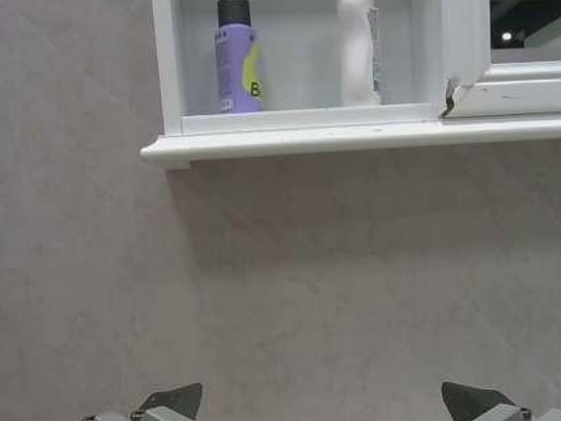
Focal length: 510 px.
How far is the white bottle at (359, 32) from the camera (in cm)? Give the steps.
True size ~ 3.5 cm
Edges: (340, 33), (375, 32)
Size in the image = sqrt((375 - 340)**2 + (33 - 32)**2) = 35 px
Distance from the camera = focal length * true size / size in the image = 510 * 3.5 / 35 = 51.0 cm
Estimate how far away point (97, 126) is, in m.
0.581
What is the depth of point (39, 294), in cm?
60.0
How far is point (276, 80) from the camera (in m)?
0.585
